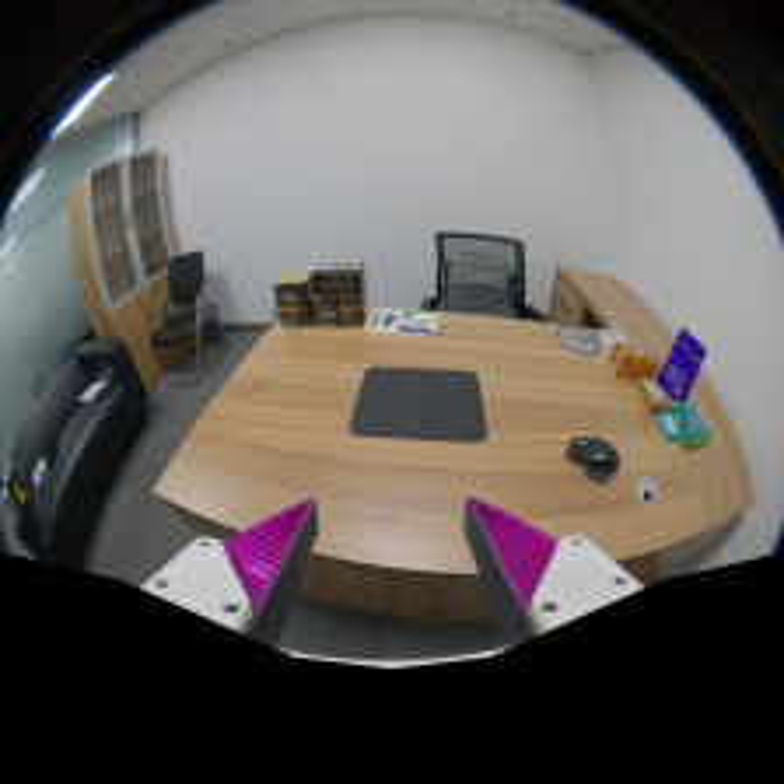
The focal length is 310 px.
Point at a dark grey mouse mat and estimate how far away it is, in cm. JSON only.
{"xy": [421, 404], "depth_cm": 61.8}
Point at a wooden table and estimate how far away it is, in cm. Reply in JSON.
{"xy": [316, 449], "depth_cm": 53.6}
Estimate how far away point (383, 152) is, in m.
1.414
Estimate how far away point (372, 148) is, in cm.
140.0
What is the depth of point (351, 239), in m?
1.824
